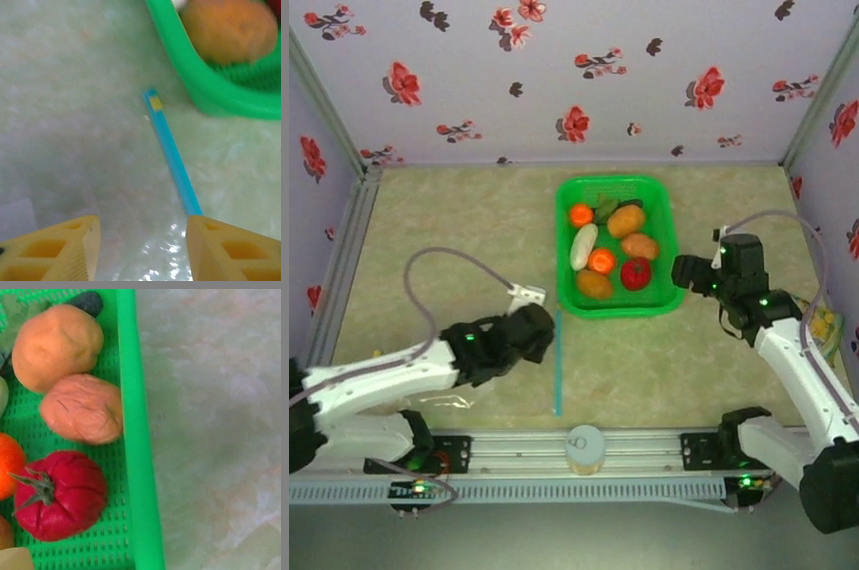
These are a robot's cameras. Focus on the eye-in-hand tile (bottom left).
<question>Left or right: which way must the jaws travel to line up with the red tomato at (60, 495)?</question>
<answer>Left</answer>
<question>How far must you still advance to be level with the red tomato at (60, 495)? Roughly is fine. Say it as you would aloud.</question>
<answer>One hundred fifteen millimetres</answer>
